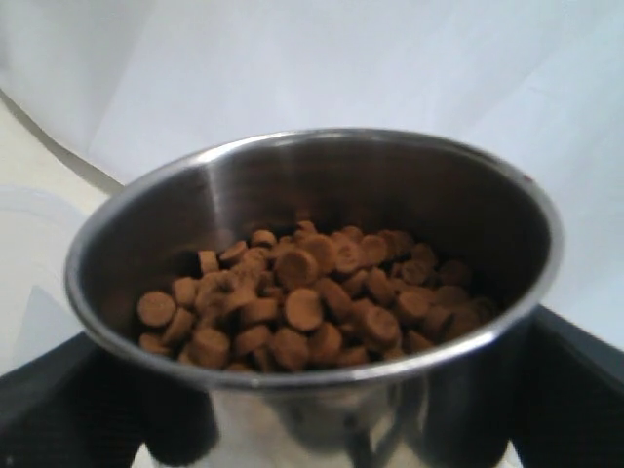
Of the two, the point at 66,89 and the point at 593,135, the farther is the point at 66,89.
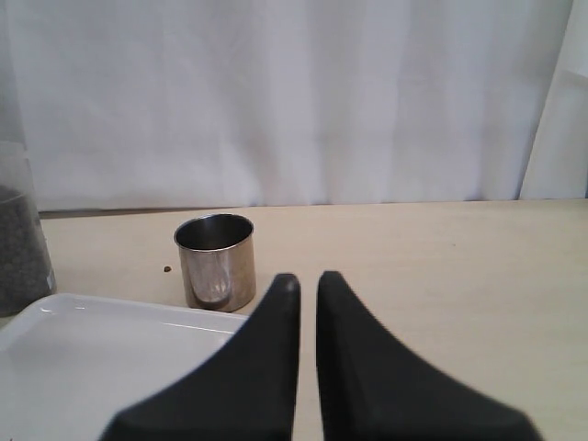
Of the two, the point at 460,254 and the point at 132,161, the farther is the point at 132,161.
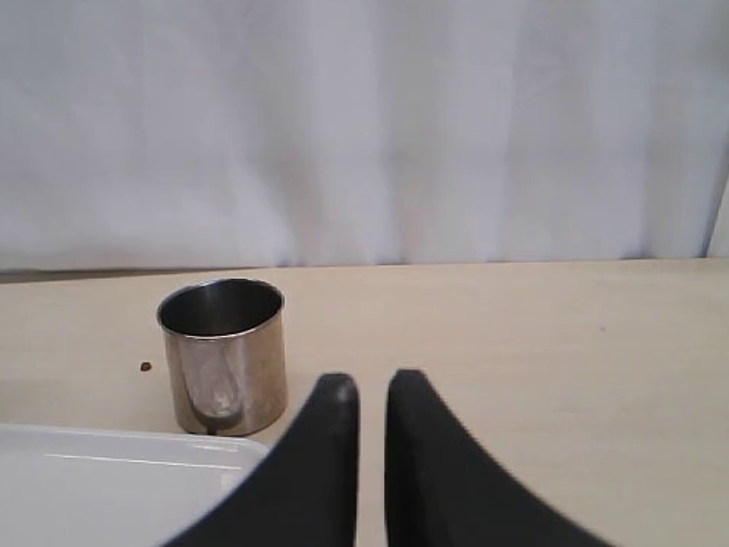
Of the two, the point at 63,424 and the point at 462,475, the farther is the point at 63,424.
